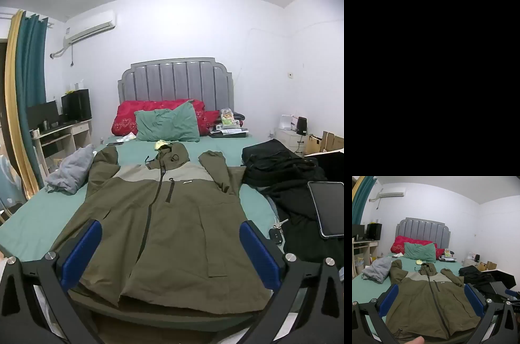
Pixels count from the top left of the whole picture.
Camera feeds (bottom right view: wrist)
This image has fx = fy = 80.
I want to know how far the olive-green hooded jacket at (427,300) is from the camera. (Unit: meters) Answer in JSON.
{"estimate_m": 0.45}

Pick the nearer of point (400,256) and point (484,220). Answer in JSON.
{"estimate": "point (400,256)"}

How much distance lies between point (374,227) and the olive-green hooded jacket at (427,300), point to point (meters)? Answer in JSON.
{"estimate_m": 2.03}

Looking at this photo, what's the depth of point (454,268) (meters)? Answer in JSON.
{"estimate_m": 1.27}

Figure out whether point (426,269) or point (462,212) is nearer the camera. Answer in JSON.
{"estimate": "point (426,269)"}

What is the distance between the camera and point (436,321) (meters)? Answer in JSON.
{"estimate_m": 0.30}

How much distance lies between point (462,212) and point (426,269), point to point (meters)? Answer in JSON.
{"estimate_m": 2.25}

What's the camera depth reading for point (374,227) (meters)? Answer in JSON.
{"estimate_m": 1.41}

